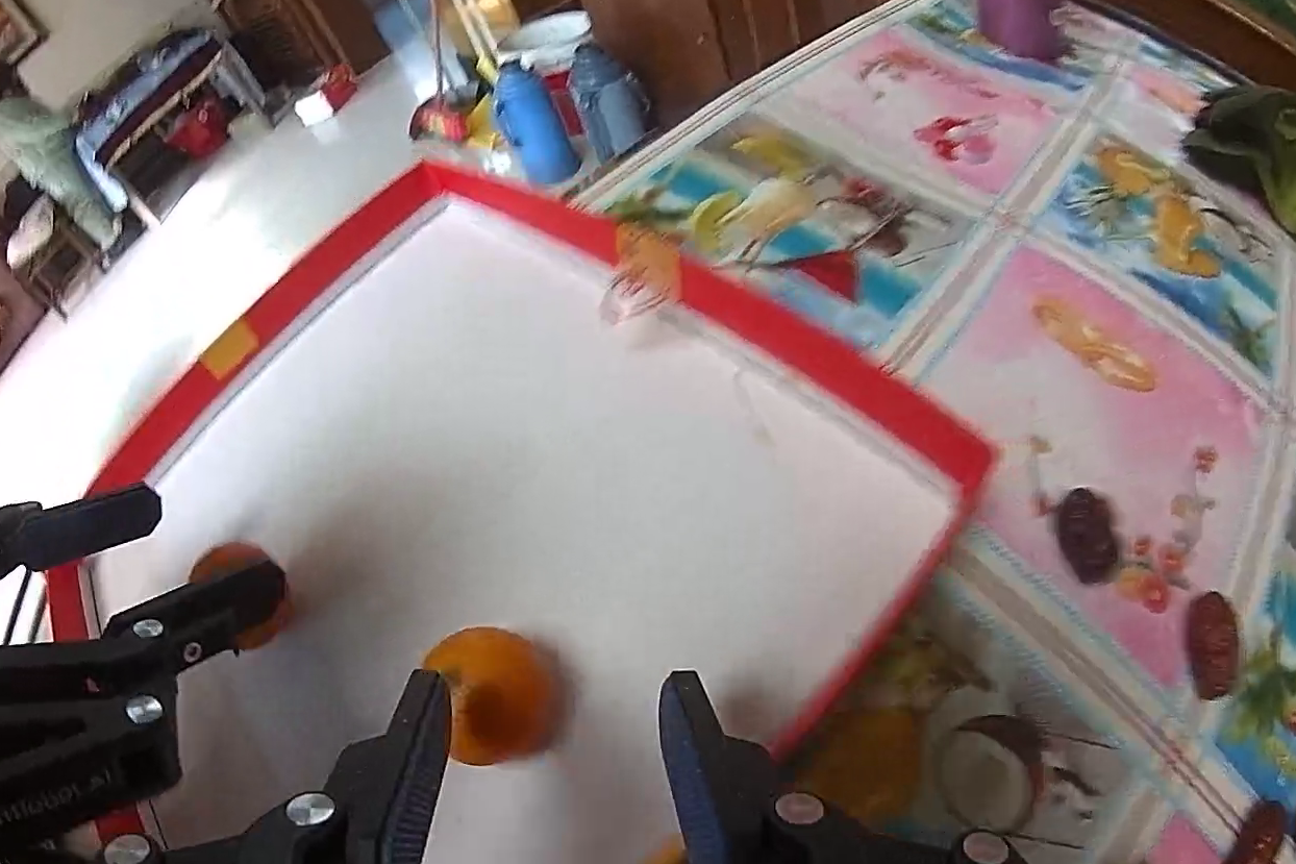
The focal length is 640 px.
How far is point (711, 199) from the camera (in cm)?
23.4
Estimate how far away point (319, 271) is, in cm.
25.9
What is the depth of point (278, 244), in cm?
195.9
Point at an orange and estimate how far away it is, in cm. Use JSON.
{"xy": [500, 679], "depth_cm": 14.3}
